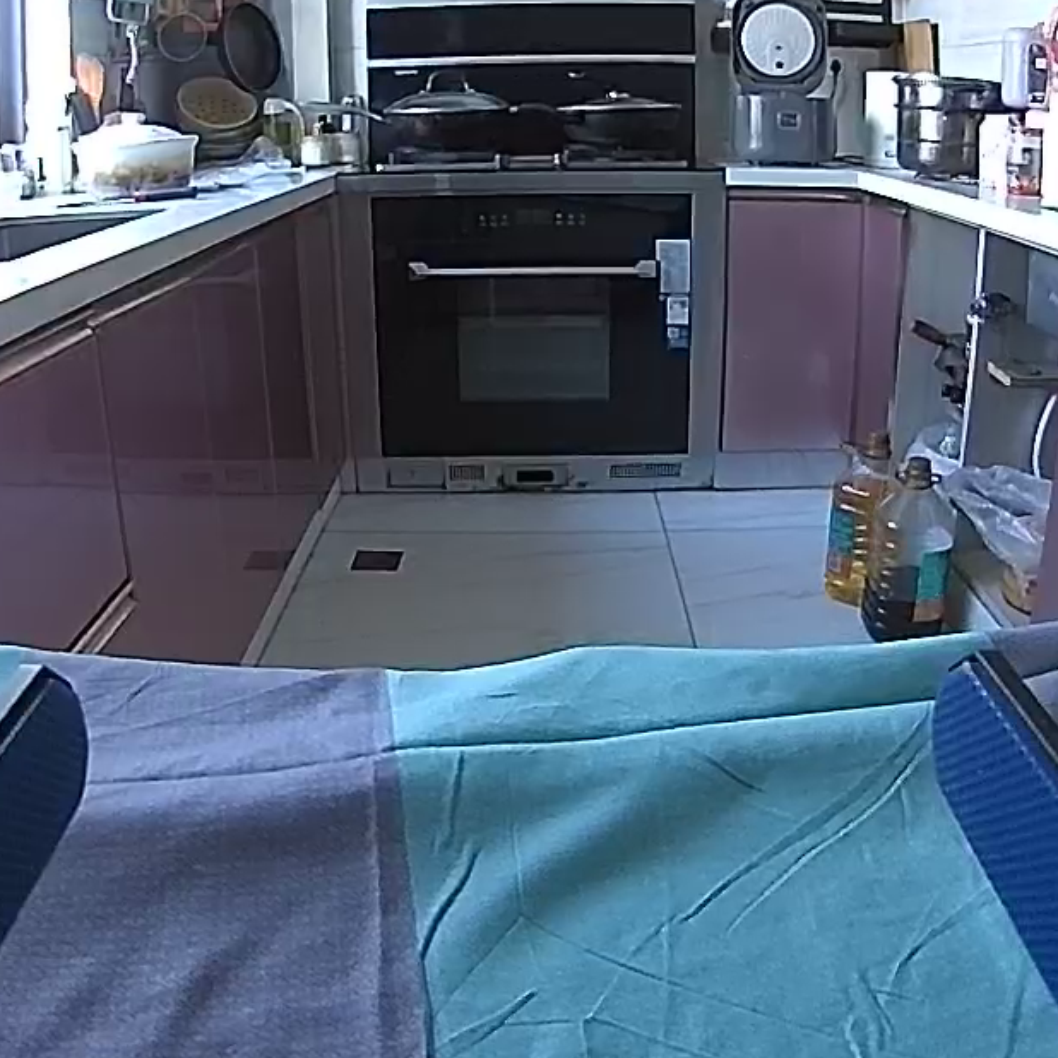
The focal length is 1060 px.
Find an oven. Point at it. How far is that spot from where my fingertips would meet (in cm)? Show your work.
Where the fingertips would meet: at (504, 649), depth ~ 13.1 cm
Oven: at (540, 341), depth ~ 246.0 cm
Ahead = object depth - fingertip depth = 246.0 - 13.1 = 232.9 cm
Right of the fingertips ~ 7.8 cm
Down from the fingertips ~ -11.0 cm
Straight-line distance = sqrt(ahead**2 + right**2 + down**2) = sqrt(232.9**2 + 7.8**2 + (-11.0)**2) = 233.3 cm
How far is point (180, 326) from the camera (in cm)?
137.5
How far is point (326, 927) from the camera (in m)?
0.278
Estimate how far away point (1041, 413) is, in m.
1.618
